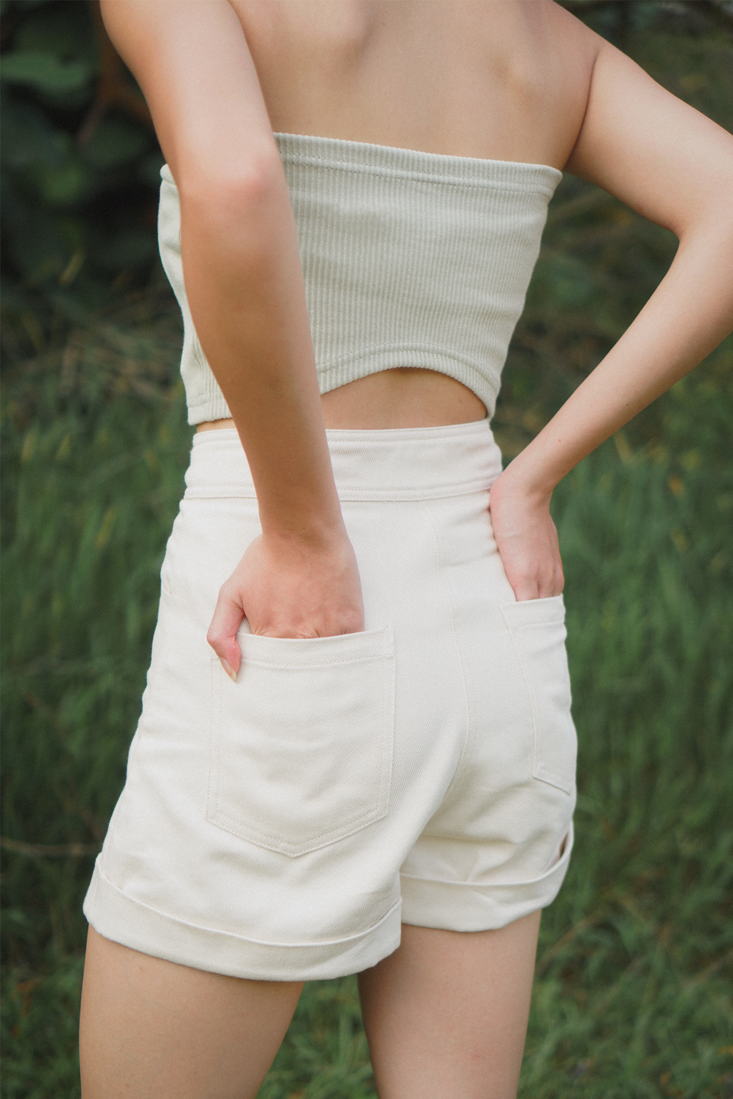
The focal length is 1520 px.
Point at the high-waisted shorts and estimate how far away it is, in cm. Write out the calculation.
Position in the image: (344, 733)
Endpoints: (230, 971), (489, 430)
Apparent size = sqrt((489 - 230)^2 + (971 - 430)^2) = 600 px
Physical size ≈ 46.2 cm
Distance = focal length * physical size / apparent size = 1520 * 46.2 / 600 = 117.0 cm
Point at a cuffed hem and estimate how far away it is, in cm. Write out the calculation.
Position in the image: (233, 946)
Endpoints: (88, 920), (395, 949)
Apparent size = sqrt((395 - 88)^2 + (949 - 920)^2) = 308 px
Physical size ≈ 23.4 cm
Distance = focal length * physical size / apparent size = 1520 * 23.4 / 308 = 115.5 cm
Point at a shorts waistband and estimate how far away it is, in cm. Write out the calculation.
Position in the image: (364, 462)
Endpoints: (188, 470), (500, 460)
Apparent size = sqrt((500 - 188)^2 + (470 - 460)^2) = 312 px
Physical size ≈ 25.0 cm
Distance = focal length * physical size / apparent size = 1520 * 25.0 / 312 = 121.8 cm
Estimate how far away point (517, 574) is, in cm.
126.9
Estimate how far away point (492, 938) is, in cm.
128.4
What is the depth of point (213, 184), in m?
1.004
